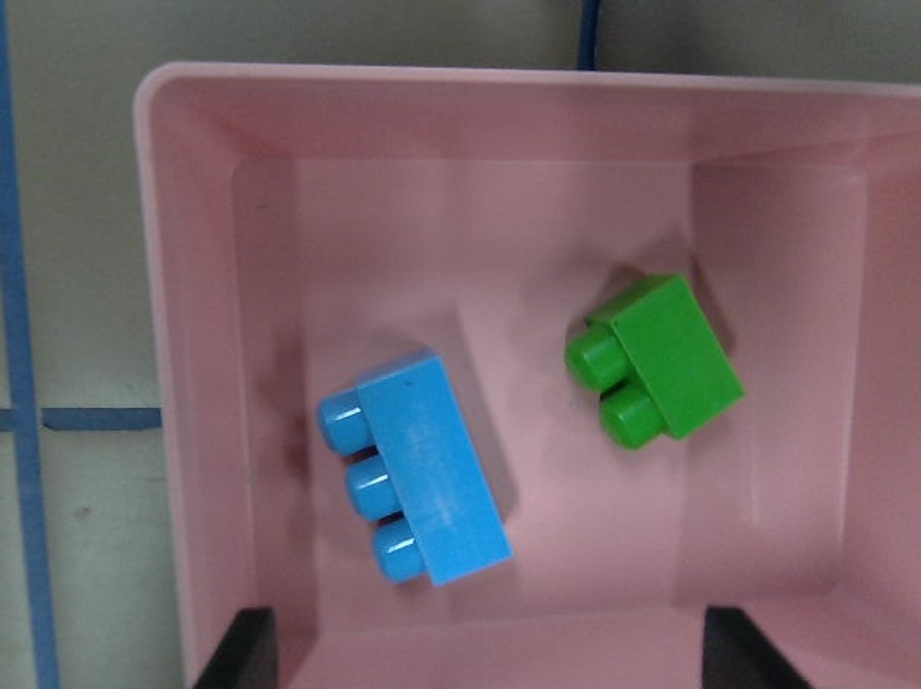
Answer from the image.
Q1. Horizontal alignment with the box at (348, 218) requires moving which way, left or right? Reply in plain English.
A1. To reach the box, the hand has to go left.

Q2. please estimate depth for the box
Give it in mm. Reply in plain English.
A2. Relative to the camera, the box sits at a depth of 305 millimeters.

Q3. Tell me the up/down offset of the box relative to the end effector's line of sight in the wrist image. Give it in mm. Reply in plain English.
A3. In the gripper's frame, the box sits relative to its pointing line, up or down, at 104 millimeters up.

